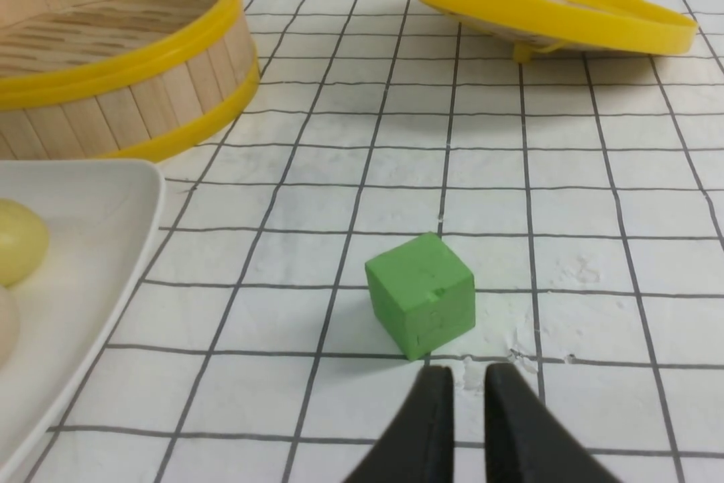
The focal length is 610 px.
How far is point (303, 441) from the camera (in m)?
0.235
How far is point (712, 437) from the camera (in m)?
0.230
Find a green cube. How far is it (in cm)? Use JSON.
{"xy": [421, 293], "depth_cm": 23.9}
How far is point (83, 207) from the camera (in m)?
0.324
